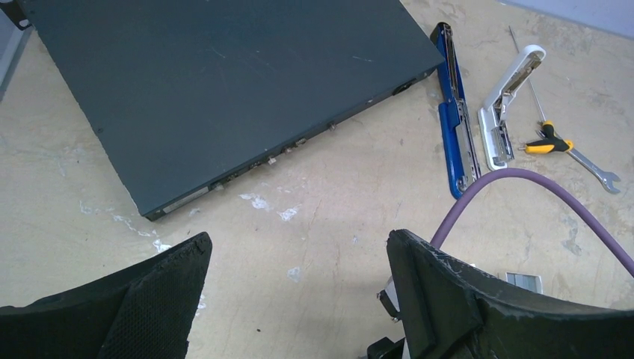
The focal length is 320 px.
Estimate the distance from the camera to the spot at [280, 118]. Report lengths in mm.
371 mm, roughly.

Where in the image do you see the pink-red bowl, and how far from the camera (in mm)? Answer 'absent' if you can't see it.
absent

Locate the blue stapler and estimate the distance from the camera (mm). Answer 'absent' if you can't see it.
[457, 127], 460 mm

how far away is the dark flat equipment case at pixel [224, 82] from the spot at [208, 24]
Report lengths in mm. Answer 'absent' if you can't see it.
Around 83 mm, point to point.

